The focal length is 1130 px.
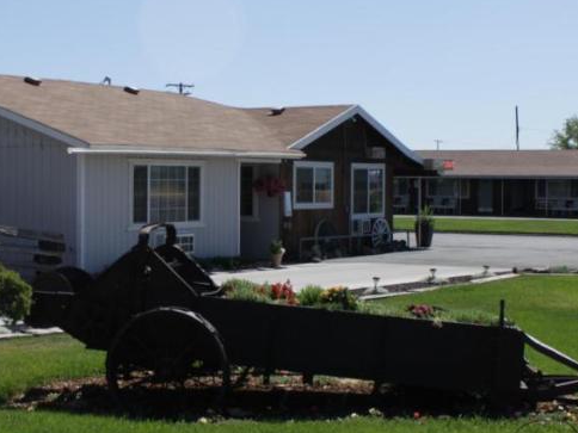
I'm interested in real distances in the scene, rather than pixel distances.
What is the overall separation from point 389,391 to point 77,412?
2816mm

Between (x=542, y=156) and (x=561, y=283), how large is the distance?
138ft

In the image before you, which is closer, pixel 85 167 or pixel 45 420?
pixel 45 420

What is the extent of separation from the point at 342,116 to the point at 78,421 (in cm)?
2233

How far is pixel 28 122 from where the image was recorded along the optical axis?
20.7 metres

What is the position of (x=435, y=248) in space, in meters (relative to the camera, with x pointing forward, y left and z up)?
(34.19, -4.21, -0.93)

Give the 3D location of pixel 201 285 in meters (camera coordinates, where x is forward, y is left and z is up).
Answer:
(10.45, 0.81, -0.64)

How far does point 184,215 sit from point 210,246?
119 cm

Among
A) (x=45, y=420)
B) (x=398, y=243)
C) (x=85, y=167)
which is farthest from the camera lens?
(x=398, y=243)

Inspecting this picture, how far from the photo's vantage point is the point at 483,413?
9462 millimetres

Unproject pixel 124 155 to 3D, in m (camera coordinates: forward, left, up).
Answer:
(21.73, 3.17, 1.18)

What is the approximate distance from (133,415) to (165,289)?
1.16m

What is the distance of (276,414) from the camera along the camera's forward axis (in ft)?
31.5

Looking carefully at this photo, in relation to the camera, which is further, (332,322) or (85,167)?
(85,167)

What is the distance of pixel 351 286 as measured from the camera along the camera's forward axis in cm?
2092

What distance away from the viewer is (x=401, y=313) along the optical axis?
42.3 ft

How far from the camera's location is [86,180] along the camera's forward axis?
2082 cm

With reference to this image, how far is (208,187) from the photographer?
81.9 ft

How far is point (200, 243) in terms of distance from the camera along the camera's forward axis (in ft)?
81.0

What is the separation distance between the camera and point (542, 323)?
52.1 ft

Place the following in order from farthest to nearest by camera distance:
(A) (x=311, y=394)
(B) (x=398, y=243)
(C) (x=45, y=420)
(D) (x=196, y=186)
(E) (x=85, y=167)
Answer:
1. (B) (x=398, y=243)
2. (D) (x=196, y=186)
3. (E) (x=85, y=167)
4. (A) (x=311, y=394)
5. (C) (x=45, y=420)

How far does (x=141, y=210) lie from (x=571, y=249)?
16.0 meters

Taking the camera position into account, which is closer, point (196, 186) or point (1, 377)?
point (1, 377)
